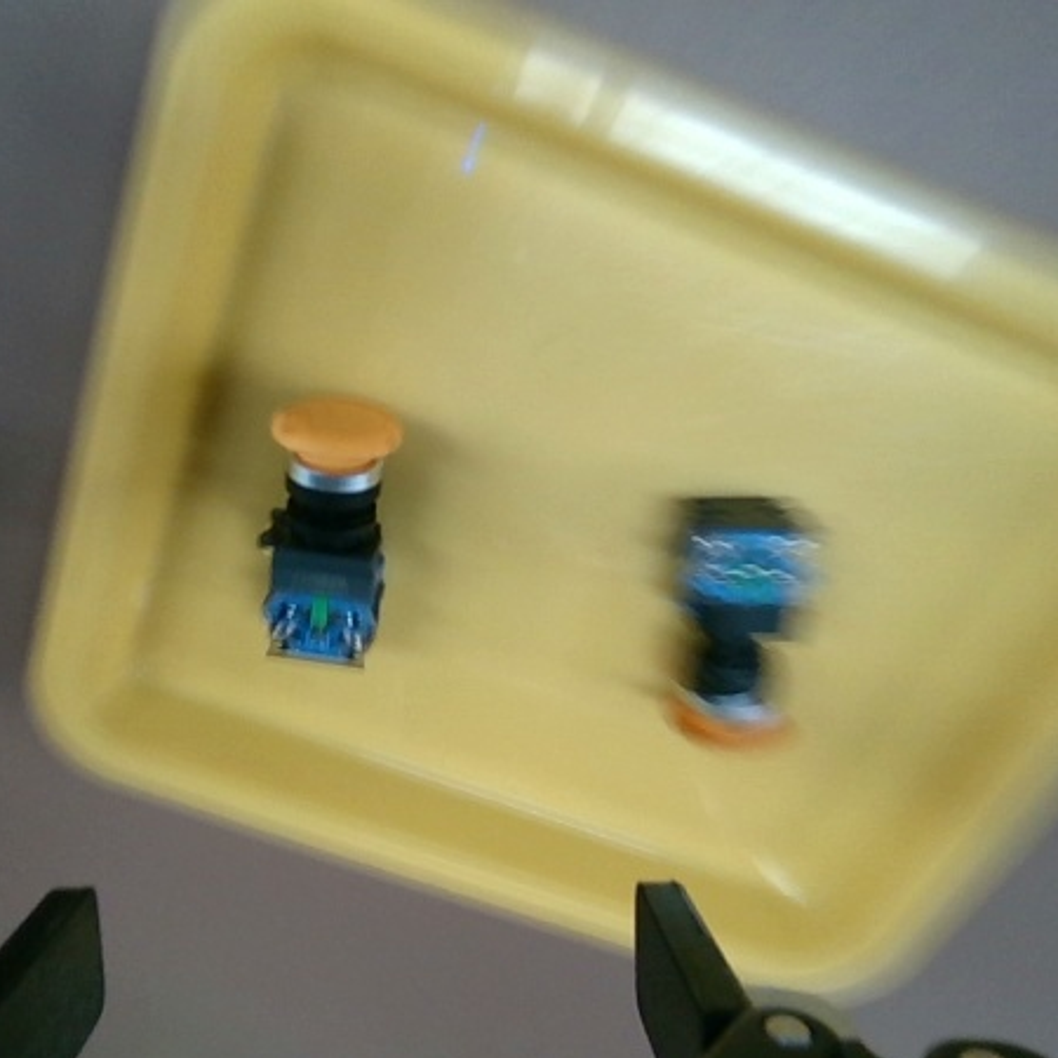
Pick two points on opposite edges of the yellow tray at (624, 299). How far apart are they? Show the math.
Physical size ≈ 27.0 cm
Edge pixels: (489, 901), (740, 115)
Size in pixels = √((740 − 489)² + (901 − 115)²) = 825 px
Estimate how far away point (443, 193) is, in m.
0.256
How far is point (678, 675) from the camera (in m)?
0.320
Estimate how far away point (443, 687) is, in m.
0.328
